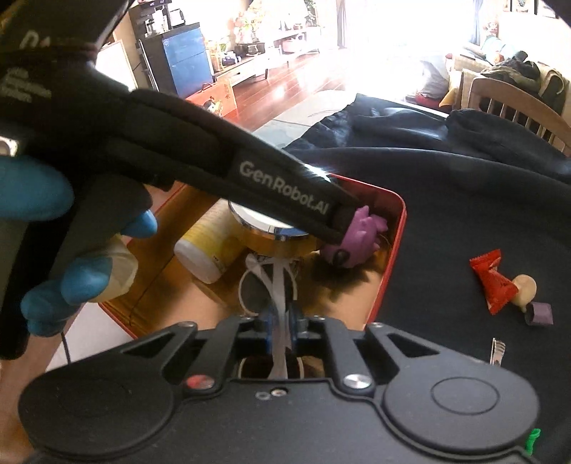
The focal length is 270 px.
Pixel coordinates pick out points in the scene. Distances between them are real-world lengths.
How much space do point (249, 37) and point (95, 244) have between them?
3203 mm

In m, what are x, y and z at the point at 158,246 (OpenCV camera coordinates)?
(-0.110, 0.003, 0.221)

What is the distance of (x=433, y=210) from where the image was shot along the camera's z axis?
0.815ft

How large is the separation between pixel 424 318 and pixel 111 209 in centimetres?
22.3

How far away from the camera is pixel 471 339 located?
0.169 m

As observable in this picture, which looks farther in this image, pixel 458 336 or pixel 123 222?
pixel 458 336

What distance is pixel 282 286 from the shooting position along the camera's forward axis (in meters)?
0.153

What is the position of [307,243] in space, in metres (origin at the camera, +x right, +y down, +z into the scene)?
(0.016, 0.000, 0.162)

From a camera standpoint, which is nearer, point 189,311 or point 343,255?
point 343,255

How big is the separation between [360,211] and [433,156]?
136 millimetres

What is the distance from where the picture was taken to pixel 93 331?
207 millimetres

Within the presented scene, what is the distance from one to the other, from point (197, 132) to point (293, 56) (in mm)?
3701

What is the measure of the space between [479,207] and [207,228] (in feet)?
0.929

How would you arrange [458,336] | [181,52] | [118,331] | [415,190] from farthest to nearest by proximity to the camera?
[181,52]
[415,190]
[118,331]
[458,336]

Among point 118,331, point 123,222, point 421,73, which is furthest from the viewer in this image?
point 421,73

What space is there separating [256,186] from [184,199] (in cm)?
17.9

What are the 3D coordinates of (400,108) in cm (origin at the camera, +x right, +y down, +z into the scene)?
(20.0, -22.9, 37.6)

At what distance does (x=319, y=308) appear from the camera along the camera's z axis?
0.202 m

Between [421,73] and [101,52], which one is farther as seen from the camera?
[421,73]

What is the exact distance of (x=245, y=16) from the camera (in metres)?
2.147

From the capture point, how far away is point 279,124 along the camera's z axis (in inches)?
15.71

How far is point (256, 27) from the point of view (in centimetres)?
228.4

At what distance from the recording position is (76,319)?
0.709 ft
